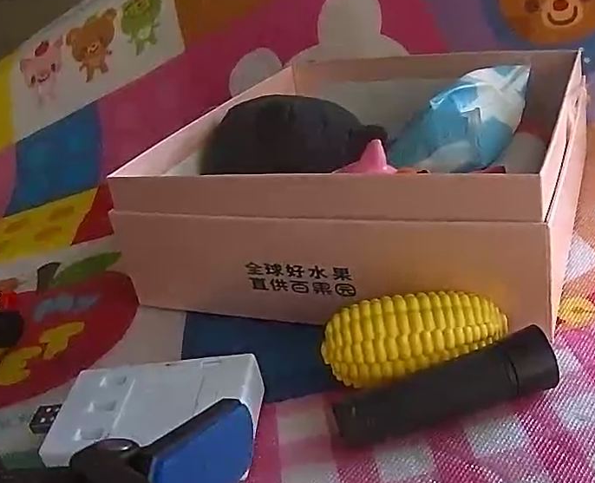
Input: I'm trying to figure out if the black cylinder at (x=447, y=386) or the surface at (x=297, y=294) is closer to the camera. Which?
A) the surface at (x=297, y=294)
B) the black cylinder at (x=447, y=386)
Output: B
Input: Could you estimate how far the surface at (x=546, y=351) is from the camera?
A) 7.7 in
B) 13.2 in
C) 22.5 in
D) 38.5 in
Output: A
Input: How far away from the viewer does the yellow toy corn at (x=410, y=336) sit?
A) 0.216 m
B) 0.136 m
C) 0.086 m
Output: A
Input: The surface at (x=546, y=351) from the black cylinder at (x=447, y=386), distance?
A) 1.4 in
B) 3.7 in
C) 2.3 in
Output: A
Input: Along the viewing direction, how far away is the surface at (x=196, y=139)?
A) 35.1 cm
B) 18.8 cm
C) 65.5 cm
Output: A
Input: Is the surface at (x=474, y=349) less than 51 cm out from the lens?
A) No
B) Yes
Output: B
